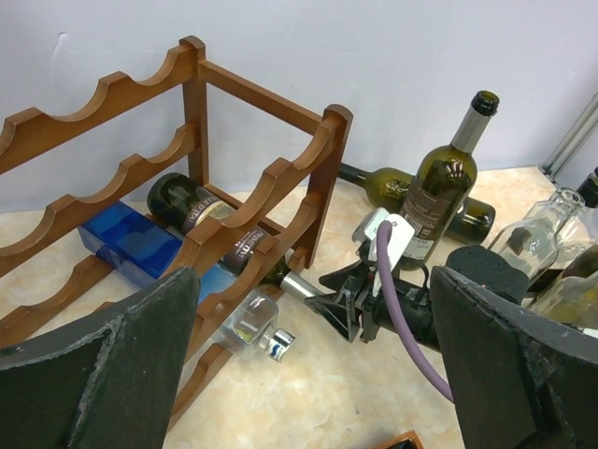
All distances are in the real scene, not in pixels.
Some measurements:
line length the point at <468, 290> to the point at <338, 375> ... 0.43 m
distance from camera to the point at <304, 407> ... 0.48 m
estimated 3D distance, the point at <489, 240> to the point at <129, 58> ... 0.63 m
